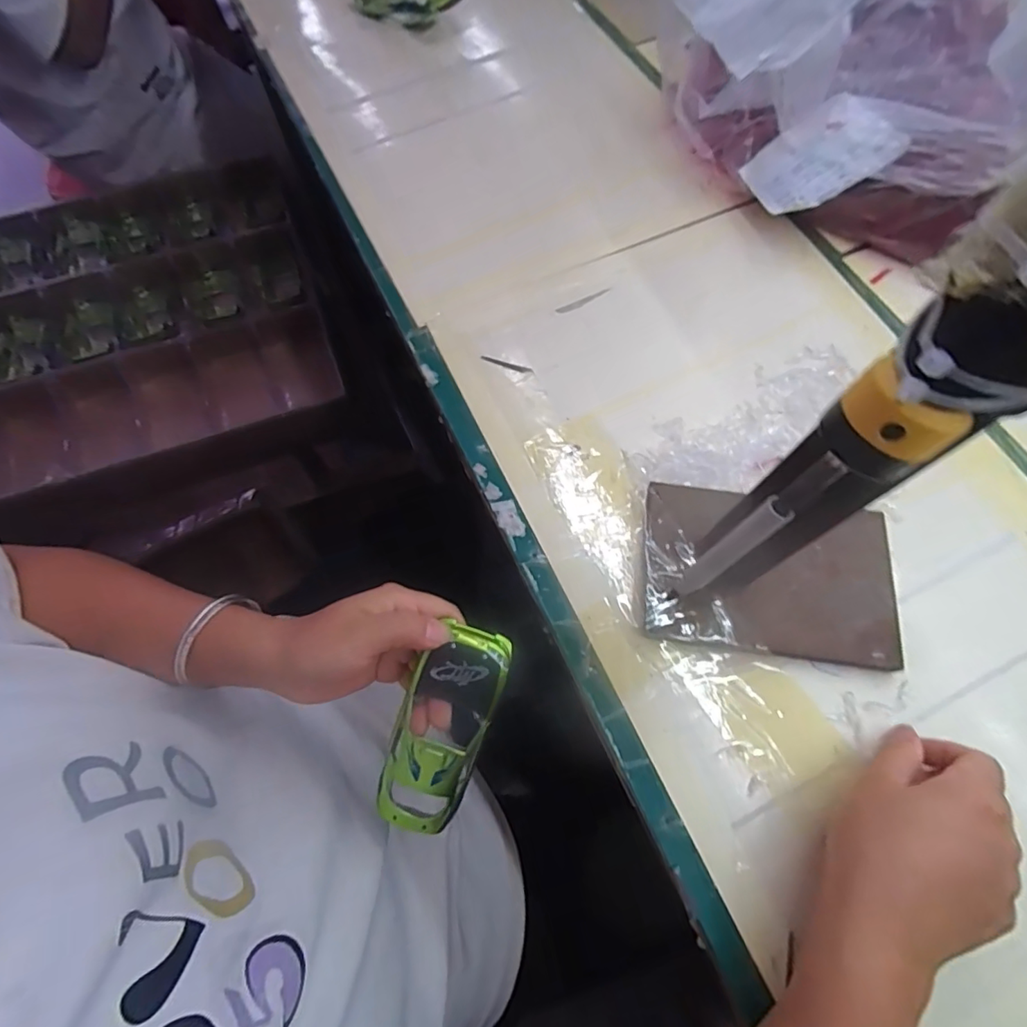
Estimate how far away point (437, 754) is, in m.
0.304
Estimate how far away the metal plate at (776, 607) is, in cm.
33.5
